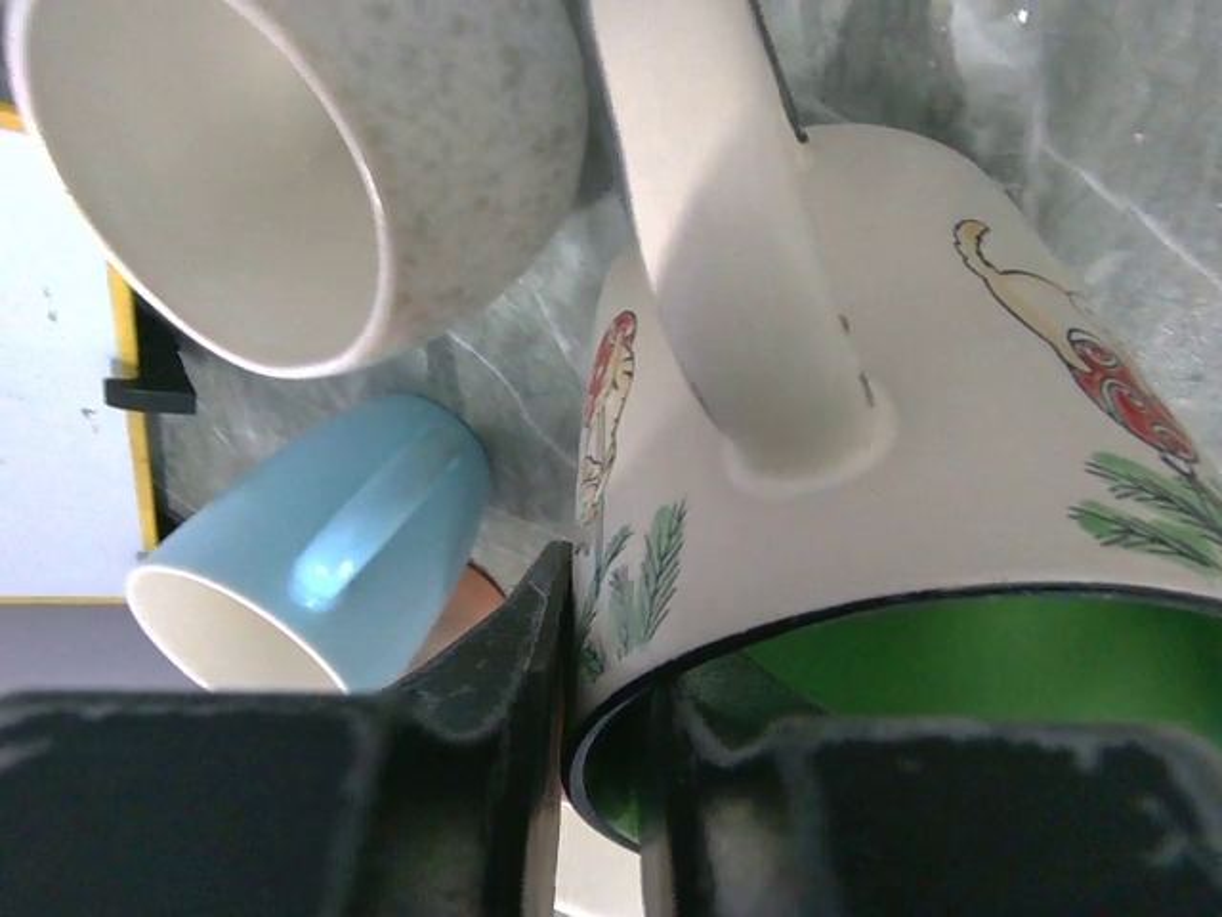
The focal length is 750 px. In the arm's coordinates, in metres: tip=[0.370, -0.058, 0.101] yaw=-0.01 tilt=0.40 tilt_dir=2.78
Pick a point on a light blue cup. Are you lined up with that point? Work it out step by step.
Light blue cup: pixel (316, 574)
Where the gripper would land: (735, 334)
Offset right in the picture ≈ -0.077 m
Offset up in the picture ≈ -0.029 m
Picture right, in the arm's axes = (cos(yaw), sin(yaw)) = (cos(-0.01), sin(-0.01)) = (1.000, -0.010)
Picture up, in the arm's axes = (-sin(yaw), cos(yaw)) = (0.010, 1.000)
Move = offset right × picture right + offset up × picture up = -0.077 × (1.000, -0.010) + (-0.029) × (0.010, 1.000) = (-0.077, -0.028) m
New position = tip + move = (0.370, -0.058) + (-0.077, -0.028) = (0.293, -0.086) m
Length of the move = √((-0.077)² + (-0.028)²) = 0.082 m
Lined up (within 0.02 m)? 0.082 ≥ 0.02, so no
